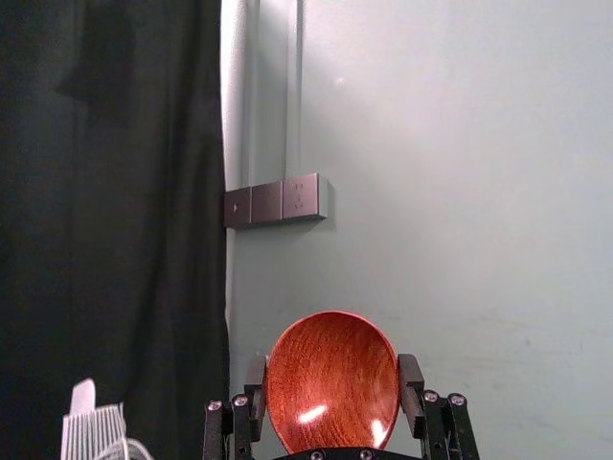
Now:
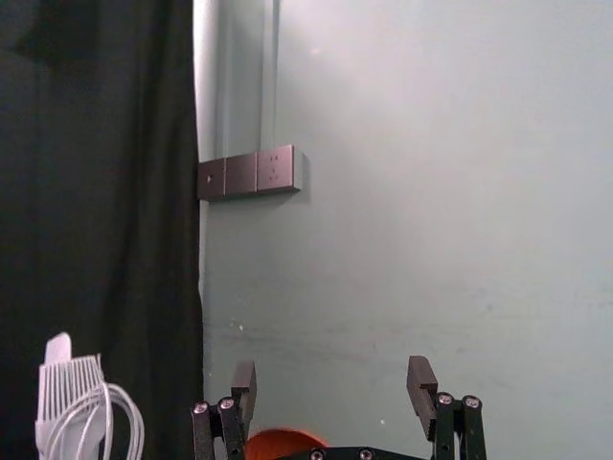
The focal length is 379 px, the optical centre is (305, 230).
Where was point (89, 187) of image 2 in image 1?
[121, 218]
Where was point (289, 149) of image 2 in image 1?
[314, 177]
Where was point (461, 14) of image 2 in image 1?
[485, 39]
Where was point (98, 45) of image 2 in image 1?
[131, 83]
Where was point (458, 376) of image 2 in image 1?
[494, 414]
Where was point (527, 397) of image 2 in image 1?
[574, 441]
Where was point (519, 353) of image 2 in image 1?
[562, 392]
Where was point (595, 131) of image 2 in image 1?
out of view
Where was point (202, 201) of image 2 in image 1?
[229, 230]
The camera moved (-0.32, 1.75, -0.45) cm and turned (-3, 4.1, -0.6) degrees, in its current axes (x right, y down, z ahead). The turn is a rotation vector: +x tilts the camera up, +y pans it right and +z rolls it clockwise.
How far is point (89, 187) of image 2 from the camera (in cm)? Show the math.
Same point in image 1: (121, 218)
Lens distortion: small
Corrected for the turn = (121, 218) rotated by (3, -4.1, 0.6) degrees = (86, 195)
Parallax in y = 195 - 187 = 8 px, too small to triangulate
Depth ≈ 75.4 cm
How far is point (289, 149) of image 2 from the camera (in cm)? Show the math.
Same point in image 1: (314, 177)
Lens distortion: small
Corrected for the turn = (314, 177) rotated by (3, -4.1, 0.6) degrees = (287, 156)
Parallax in y = 156 - 149 = 7 px, too small to triangulate
Depth ≈ 76.4 cm
